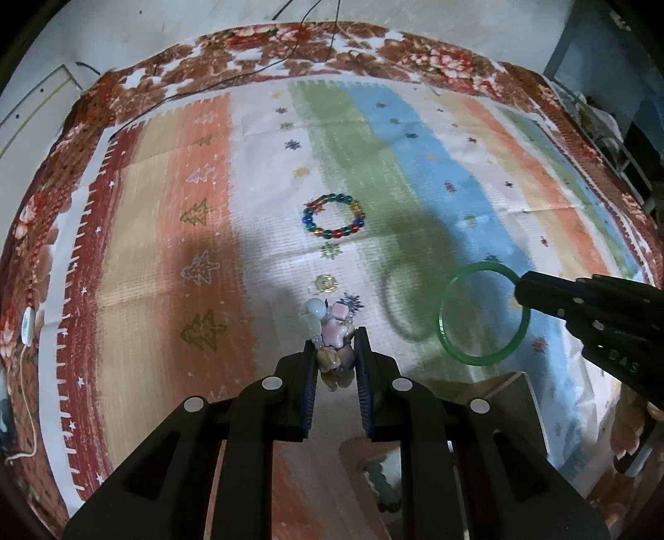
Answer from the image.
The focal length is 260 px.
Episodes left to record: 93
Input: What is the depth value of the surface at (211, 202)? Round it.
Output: 0.26 metres
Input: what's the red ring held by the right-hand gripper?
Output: It's green, not red; looks like a bangle.
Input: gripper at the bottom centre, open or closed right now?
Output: It's mostly closed, with its jaws pinching a cluster of pastel beads.
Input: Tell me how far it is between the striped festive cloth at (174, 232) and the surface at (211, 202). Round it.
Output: 0.05 metres
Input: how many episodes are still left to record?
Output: There are 93 episodes left to record.
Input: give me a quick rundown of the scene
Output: A table is covered with a colourful striped cloth printed with trees and stars, over a brown floral cloth. A black gripper in front holds a beaded item, while another from the right holds a ring-shaped item. A multicoloured bead bracelet lies on the cloth near the middle.
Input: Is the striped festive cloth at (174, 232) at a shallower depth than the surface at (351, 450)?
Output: no
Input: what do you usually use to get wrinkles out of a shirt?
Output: A clothes iron
